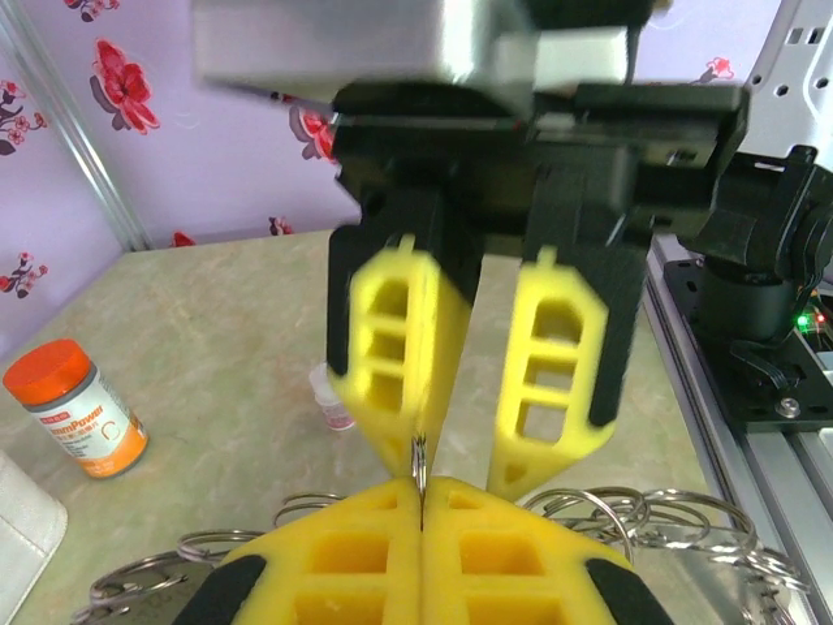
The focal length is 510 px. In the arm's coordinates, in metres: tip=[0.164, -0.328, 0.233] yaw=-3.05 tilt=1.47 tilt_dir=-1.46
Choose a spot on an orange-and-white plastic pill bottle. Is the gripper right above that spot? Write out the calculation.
Orange-and-white plastic pill bottle: pixel (56, 380)
Spot straight below the gripper: below the picture
Error right in the picture: about -0.289 m
Error up in the picture: about 0.198 m
Picture right, in the arm's axes = (cos(yaw), sin(yaw)) = (cos(-3.05), sin(-3.05)) = (-0.996, -0.091)
Picture up, in the arm's axes = (-sin(yaw), cos(yaw)) = (0.091, -0.996)
Move = error right * picture right + error up * picture up = -0.289 * (-0.996, -0.091) + 0.198 * (0.091, -0.996) = (0.306, -0.171) m
New position = tip + move = (0.164, -0.328) + (0.306, -0.171) = (0.470, -0.499) m
Distance to move = sqrt(0.306^2 + (-0.171)^2) = 0.351 m
Lined up (within 0.02 m)? 0.351 >= 0.02, so no
